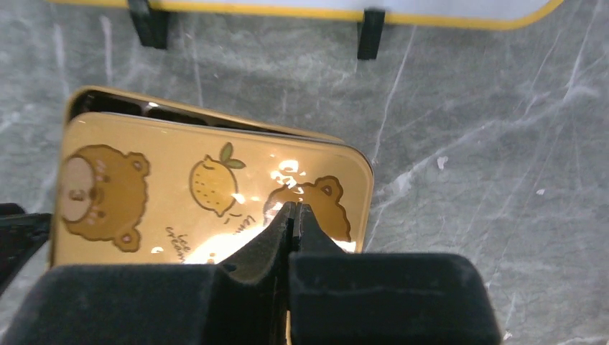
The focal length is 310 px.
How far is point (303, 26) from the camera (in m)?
0.227
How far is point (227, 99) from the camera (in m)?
0.236
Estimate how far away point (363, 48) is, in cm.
20.3
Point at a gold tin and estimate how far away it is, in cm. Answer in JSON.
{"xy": [174, 188], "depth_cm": 17.9}
